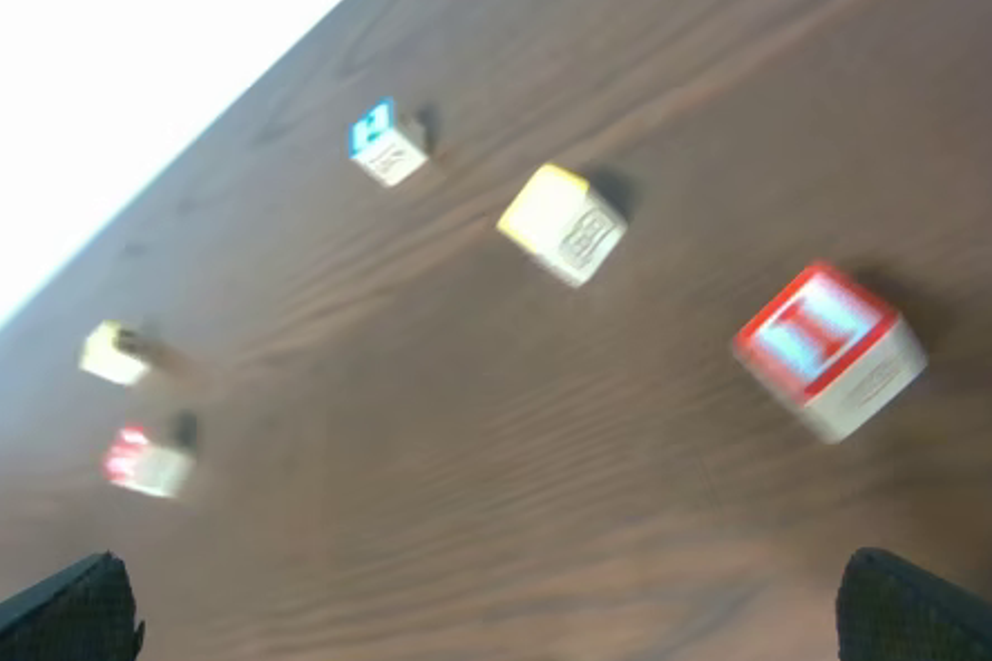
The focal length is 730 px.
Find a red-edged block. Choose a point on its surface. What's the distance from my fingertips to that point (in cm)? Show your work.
Where the fingertips would meet: at (474, 609), depth ≈ 9.5 cm
Red-edged block: at (827, 347), depth ≈ 18.3 cm
Forward = object depth - fingertip depth = 18.3 - 9.5 = 8.8 cm
Right of the fingertips ≈ 8.9 cm
Down from the fingertips ≈ -3.4 cm
Total distance = sqrt(forward^2 + right^2 + down^2) = sqrt(8.8^2 + 8.9^2 + (-3.4)^2) = 13.0 cm
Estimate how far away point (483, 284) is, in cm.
32.5
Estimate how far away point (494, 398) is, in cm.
29.2
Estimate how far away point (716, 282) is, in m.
0.248
